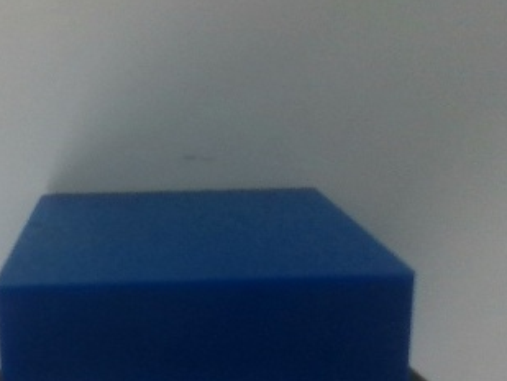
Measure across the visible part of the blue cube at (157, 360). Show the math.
Actual size ≈ 5.3 cm
Edges: (2, 360), (407, 360)
Size in the image = 407 - 2 = 405 px
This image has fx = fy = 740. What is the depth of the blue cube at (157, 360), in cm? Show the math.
Depth = focal length × actual size / size in the image = 740 × 5.3 / 405 = 9.7 cm
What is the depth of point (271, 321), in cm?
9.5
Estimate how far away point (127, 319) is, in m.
0.09
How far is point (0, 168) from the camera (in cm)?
14.4
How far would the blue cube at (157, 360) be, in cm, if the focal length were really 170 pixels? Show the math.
Depth = focal length × actual size / size in the image = 170 × 5.3 / 405 = 2.2 cm
